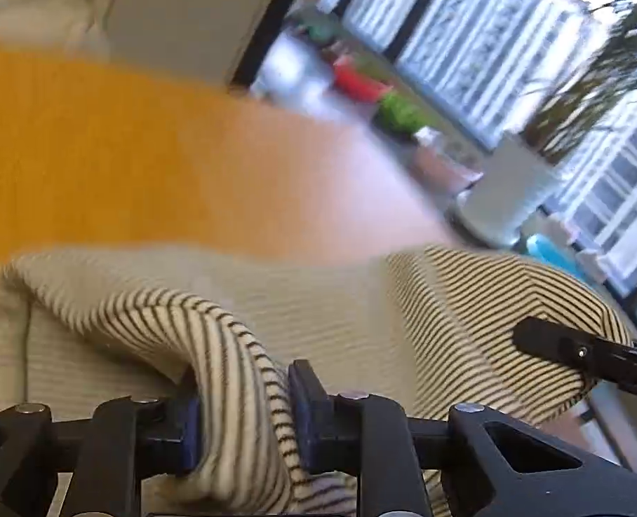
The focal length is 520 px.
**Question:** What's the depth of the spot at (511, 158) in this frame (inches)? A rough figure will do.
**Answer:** The camera is 74 in from the spot at (511, 158).

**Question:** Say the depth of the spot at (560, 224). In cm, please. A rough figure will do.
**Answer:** Looks like 203 cm.

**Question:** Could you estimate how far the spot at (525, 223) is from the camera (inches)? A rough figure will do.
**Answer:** Maybe 82 in.

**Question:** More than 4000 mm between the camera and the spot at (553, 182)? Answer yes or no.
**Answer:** No.

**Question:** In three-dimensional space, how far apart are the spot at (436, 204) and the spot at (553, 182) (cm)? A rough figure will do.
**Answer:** Close to 50 cm.

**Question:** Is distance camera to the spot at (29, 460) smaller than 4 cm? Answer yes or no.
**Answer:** No.

